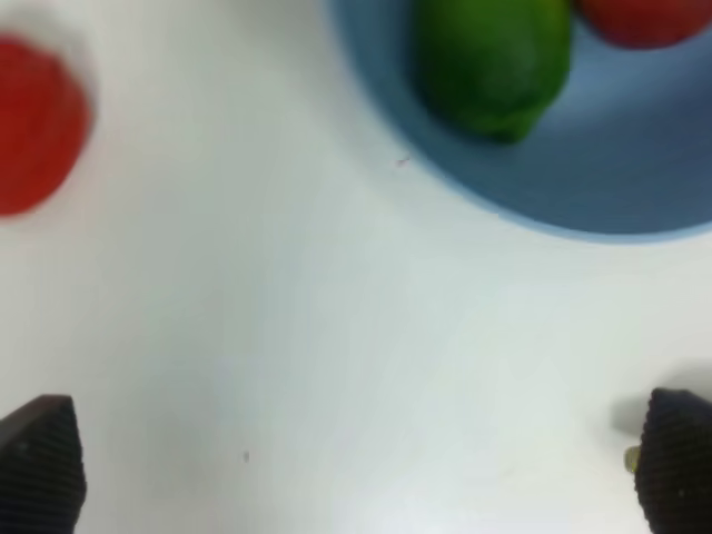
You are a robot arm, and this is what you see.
Prompt: Determine whether the pomegranate at pixel [645, 20] is positioned to the right of the gripper in the frame. (yes/no)
Response: yes

Prompt: The lime at pixel [495, 56] is the target. How far do I shift sideways and vertically to align, in inches? No need to be exact. Don't use digits.
Response: two inches to the right and two inches up

Prompt: I need the approach-axis distance from the fingertips to the lime at pixel [495, 56]. Answer in inches. No need to be exact. Don't use digits.
Response: seven inches

Prompt: By how much should the gripper move forward to bring its tips level with the pomegranate at pixel [645, 20], in inches? No need to be exact. Don't use digits.
Response: eight inches

